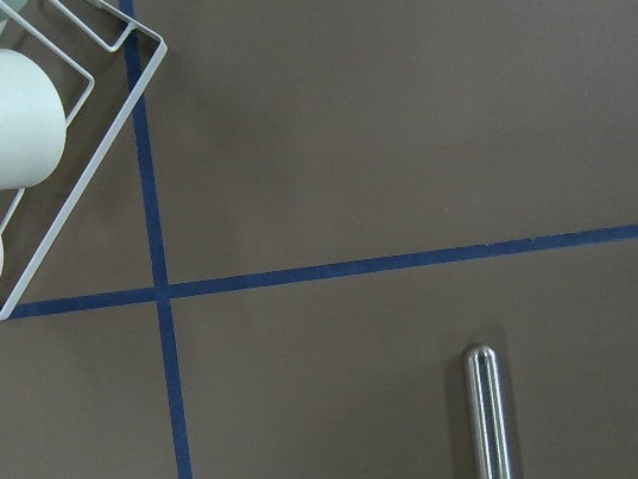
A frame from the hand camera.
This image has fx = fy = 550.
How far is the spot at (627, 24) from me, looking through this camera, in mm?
404
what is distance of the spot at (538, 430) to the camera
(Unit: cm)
40.6
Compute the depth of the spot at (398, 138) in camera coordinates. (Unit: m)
0.403
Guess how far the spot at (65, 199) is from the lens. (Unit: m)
0.400
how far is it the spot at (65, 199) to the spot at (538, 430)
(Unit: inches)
15.2
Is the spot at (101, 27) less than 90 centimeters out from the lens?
yes
